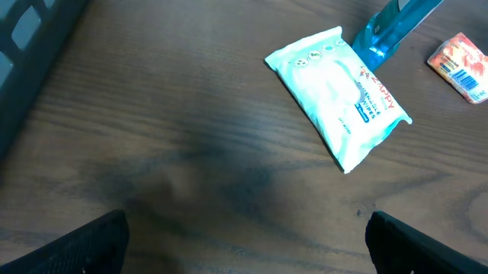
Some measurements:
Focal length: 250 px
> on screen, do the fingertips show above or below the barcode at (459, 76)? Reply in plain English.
In the photo, the fingertips are below the barcode at (459, 76).
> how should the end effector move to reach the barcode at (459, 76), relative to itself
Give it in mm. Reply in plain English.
You'd move 245 mm right, 12 mm up and 213 mm forward.
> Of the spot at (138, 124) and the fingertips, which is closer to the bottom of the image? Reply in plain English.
The fingertips are closer to the bottom edge than the spot at (138, 124).
